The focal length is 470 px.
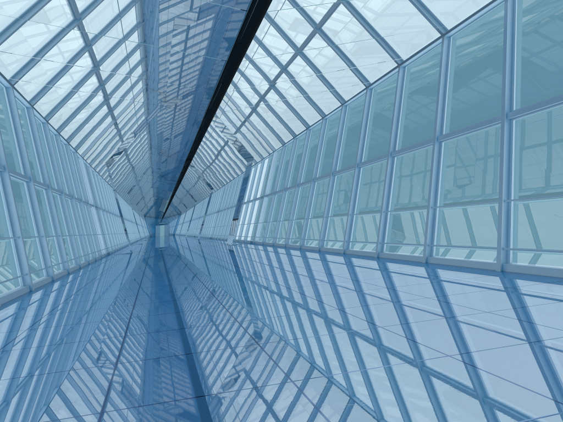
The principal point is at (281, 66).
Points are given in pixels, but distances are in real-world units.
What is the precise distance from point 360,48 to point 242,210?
55.1 ft

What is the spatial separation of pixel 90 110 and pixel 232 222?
47.7 feet

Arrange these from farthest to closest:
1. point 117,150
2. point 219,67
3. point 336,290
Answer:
point 117,150 → point 219,67 → point 336,290

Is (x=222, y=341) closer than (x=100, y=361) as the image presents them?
No

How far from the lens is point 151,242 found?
42.3 m

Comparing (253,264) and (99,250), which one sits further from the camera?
(99,250)

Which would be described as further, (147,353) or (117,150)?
(117,150)

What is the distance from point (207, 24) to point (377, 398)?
522 cm

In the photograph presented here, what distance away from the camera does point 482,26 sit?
49.4 m

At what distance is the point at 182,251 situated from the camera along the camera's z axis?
1949 centimetres

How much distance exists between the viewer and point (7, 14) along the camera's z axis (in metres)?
7.27

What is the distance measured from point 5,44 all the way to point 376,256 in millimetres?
8642

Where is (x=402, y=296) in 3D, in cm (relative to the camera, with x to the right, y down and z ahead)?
(131, 251, 506)

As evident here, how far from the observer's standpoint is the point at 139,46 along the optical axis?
789cm

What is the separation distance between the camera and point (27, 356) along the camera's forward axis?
365 centimetres

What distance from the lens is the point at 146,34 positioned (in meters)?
7.35

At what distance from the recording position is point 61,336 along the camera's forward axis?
14.1ft

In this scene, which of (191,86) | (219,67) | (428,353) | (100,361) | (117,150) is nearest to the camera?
(428,353)

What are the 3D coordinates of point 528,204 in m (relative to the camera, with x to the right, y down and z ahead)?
(22.46, 12.58, 42.39)

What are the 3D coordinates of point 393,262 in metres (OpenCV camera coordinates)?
(2.13, 3.73, 8.84)

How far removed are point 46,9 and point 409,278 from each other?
21.4ft

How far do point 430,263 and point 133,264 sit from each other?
9202 millimetres

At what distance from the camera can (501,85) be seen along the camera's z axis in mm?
46794
